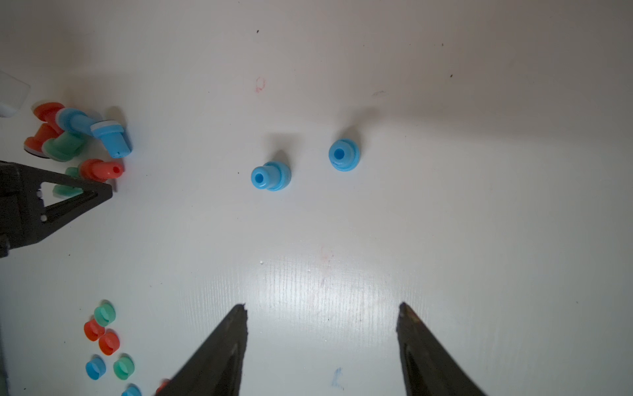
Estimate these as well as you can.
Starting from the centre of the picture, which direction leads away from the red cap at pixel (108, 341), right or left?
right
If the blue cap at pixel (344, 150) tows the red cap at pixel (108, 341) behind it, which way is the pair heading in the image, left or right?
right
